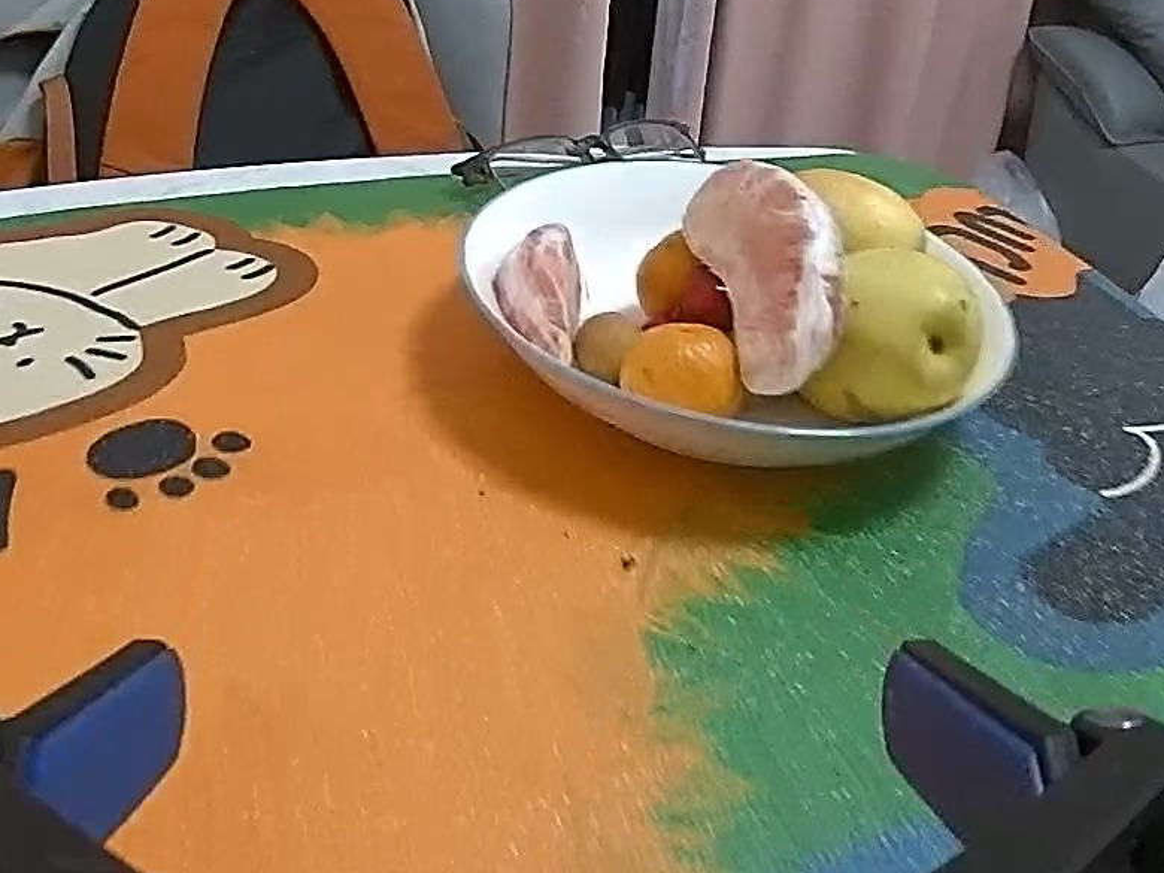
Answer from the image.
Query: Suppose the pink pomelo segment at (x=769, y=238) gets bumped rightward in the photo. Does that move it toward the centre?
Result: no
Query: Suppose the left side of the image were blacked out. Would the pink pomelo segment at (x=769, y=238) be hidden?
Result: no
